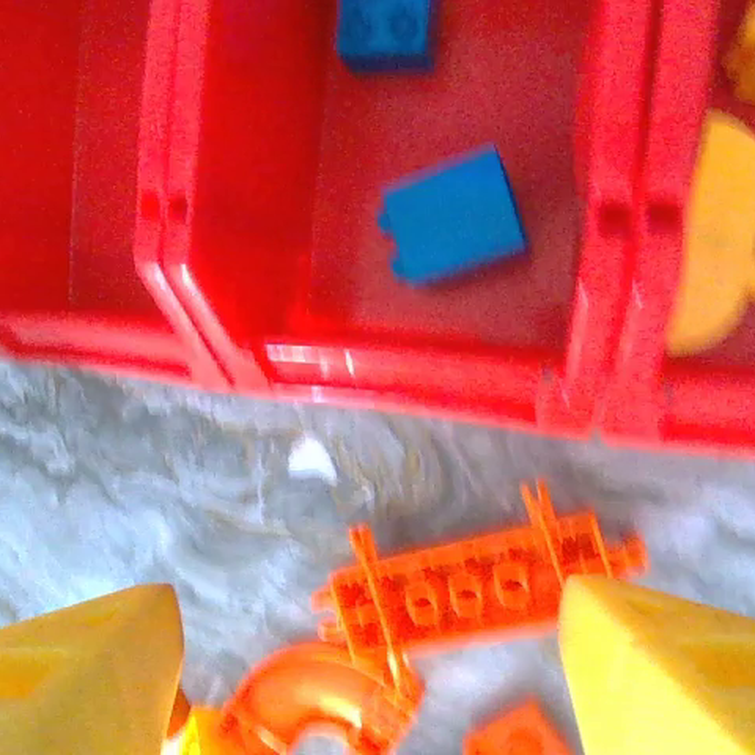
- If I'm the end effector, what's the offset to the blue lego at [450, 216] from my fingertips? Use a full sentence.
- My fingers reach the blue lego at [450, 216] once I move 2.6 cm right, 3.6 cm up and 12.3 cm forward.
